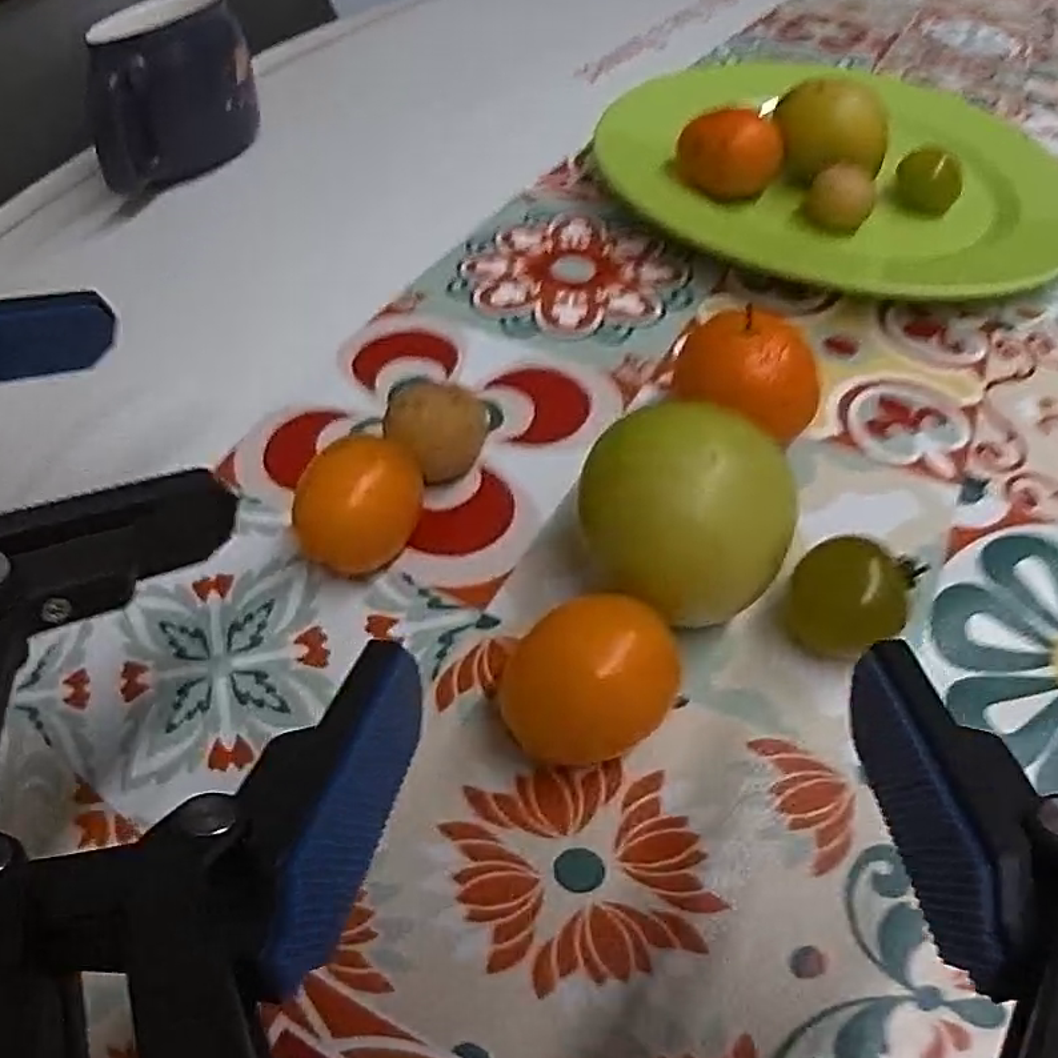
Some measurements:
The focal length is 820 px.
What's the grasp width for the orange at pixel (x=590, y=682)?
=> about 3.7 cm
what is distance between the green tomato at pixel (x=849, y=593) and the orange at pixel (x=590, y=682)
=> about 6.0 cm
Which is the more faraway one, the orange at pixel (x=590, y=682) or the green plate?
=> the green plate
